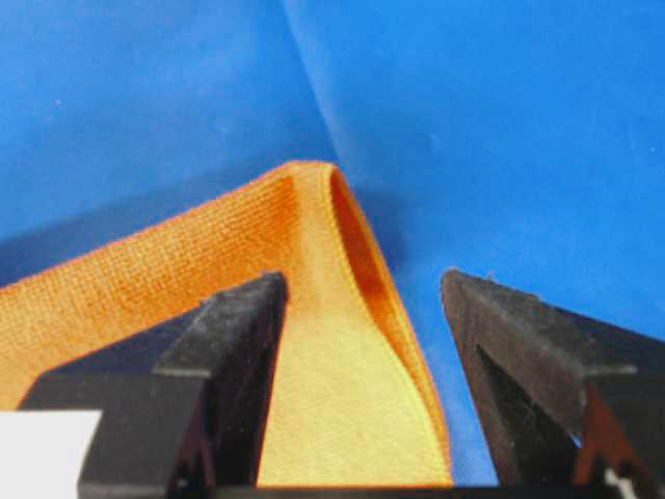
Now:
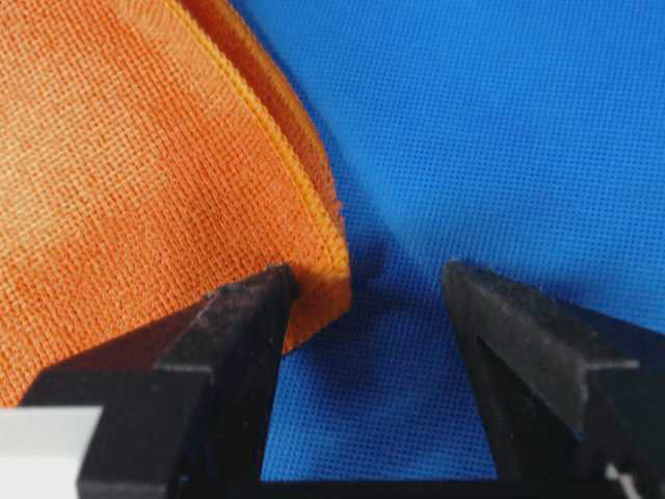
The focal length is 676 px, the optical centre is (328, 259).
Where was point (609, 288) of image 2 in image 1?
out of view
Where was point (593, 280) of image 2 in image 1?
out of view
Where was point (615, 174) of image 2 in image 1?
out of view
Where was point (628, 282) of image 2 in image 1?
out of view
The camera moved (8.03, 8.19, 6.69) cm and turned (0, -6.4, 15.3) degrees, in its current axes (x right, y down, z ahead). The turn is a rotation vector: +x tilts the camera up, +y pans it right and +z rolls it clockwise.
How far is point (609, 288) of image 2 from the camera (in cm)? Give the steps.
Match in image 1: out of view, so can't triangulate
Estimated depth ≈ 16.2 cm
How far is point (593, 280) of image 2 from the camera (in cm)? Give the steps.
Match in image 1: out of view, so can't triangulate
Estimated depth ≈ 16.2 cm
